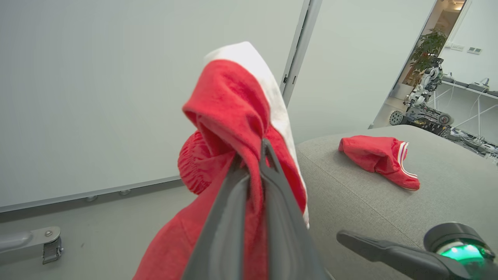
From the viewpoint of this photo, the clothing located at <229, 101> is 0.080 metres away.
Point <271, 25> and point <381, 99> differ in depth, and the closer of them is point <271, 25>.
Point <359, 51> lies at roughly 0.911 metres from the camera.
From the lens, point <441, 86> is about 2.933 metres away.
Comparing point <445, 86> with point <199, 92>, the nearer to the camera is point <199, 92>.
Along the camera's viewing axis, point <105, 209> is 0.609 metres out.
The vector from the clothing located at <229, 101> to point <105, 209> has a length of 0.754 metres.
